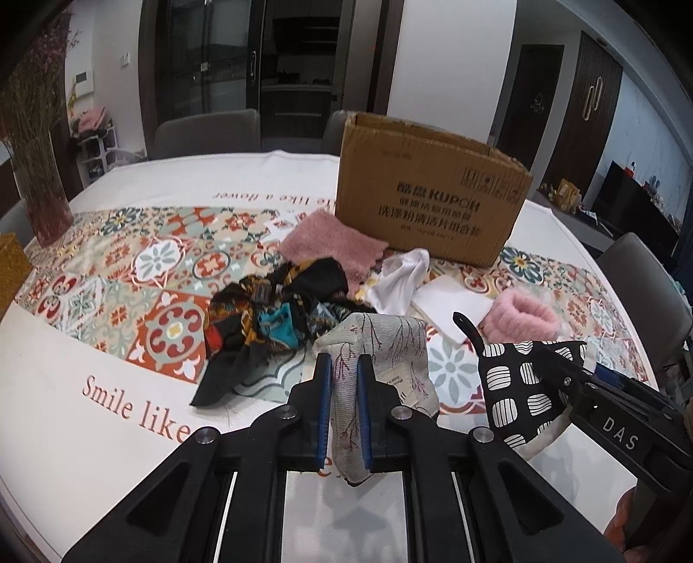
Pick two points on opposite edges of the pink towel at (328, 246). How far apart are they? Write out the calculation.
True size ≈ 10.0 cm
Edge pixels: (295, 227), (370, 270)
Apparent size = √((370 − 295)² + (270 − 227)²) = 86 px
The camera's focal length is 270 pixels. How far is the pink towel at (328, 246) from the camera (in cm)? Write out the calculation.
Depth = focal length × true size / apparent size = 270 × 10.0 / 86 = 31.4 cm
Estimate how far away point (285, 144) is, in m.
2.750
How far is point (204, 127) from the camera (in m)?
0.581
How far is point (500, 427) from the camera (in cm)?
11.8
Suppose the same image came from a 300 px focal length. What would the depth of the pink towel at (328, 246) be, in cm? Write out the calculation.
Depth = focal length × true size / apparent size = 300 × 10.0 / 86 = 34.9 cm
